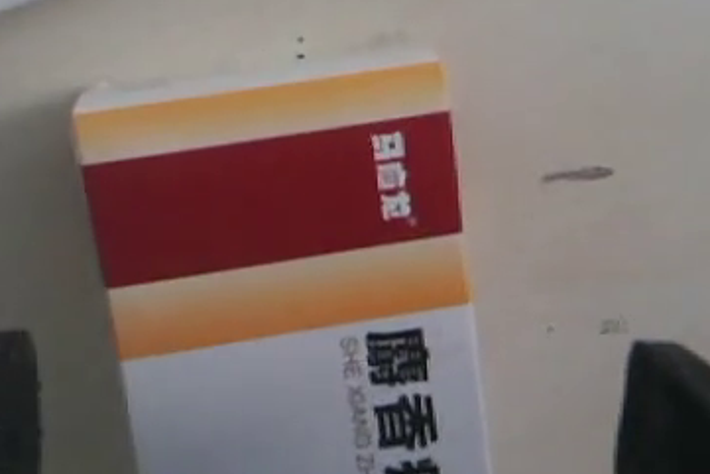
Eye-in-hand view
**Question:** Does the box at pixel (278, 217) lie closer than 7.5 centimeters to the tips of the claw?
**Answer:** Yes

